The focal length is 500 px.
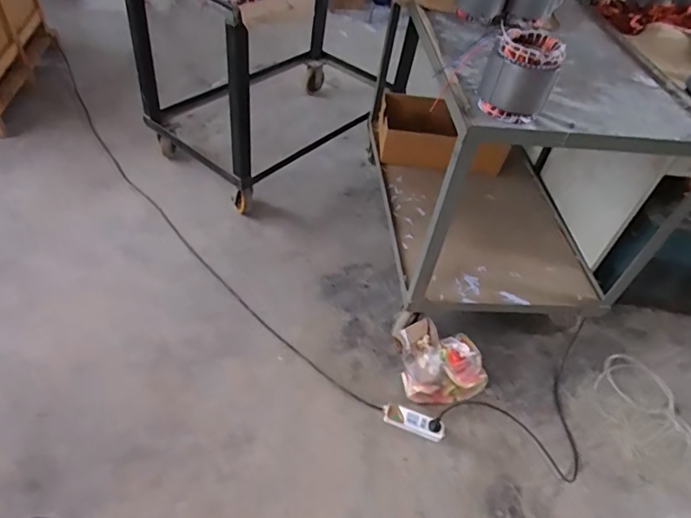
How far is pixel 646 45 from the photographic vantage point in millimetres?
1938

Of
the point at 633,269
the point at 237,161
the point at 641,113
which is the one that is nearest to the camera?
the point at 641,113

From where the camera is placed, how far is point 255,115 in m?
2.585

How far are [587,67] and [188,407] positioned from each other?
5.369 ft

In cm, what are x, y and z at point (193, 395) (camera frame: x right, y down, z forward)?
(-48.5, 43.2, 155.6)

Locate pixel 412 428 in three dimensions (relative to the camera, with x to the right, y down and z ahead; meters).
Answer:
(0.202, 0.520, 1.534)

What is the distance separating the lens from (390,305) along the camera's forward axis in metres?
1.870

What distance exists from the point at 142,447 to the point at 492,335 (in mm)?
1249

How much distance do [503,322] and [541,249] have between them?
0.301 m

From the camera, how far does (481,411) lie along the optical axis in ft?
5.310

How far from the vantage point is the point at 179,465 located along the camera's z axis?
144.1cm

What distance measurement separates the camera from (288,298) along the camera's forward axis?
6.537 ft

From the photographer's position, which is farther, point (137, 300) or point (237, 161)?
point (237, 161)

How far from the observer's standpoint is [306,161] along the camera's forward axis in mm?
2456

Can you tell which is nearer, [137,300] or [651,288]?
[137,300]

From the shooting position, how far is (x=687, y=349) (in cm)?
212.2

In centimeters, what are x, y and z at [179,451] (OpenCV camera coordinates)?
(-49.8, 57.6, 146.3)

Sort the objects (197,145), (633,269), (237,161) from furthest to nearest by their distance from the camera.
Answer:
(197,145) → (237,161) → (633,269)

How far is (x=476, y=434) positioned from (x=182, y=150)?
5.463 ft

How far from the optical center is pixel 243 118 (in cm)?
203.3

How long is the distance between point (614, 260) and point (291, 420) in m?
1.331

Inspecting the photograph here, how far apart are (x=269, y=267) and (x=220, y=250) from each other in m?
0.216

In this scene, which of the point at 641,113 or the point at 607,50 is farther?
the point at 607,50
